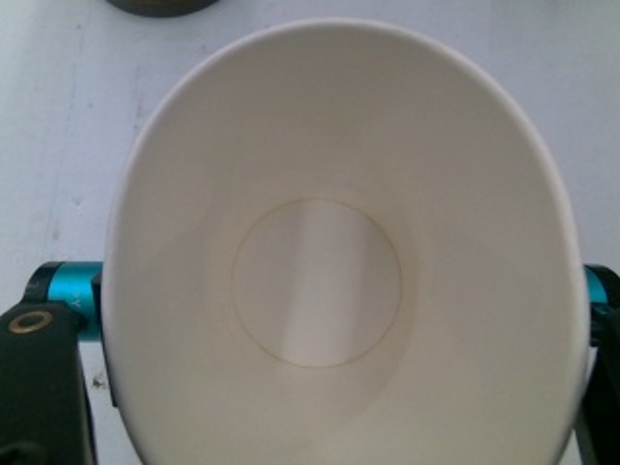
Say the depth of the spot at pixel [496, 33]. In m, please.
about 0.217 m
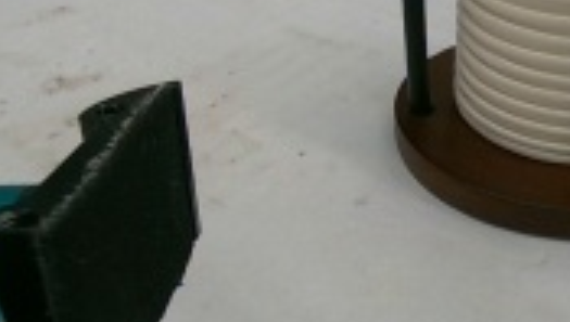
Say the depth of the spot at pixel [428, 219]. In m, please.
about 0.196 m
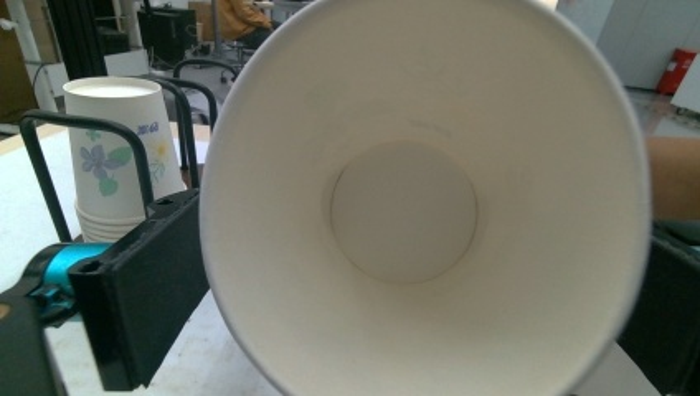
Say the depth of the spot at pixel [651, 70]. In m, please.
about 3.978 m
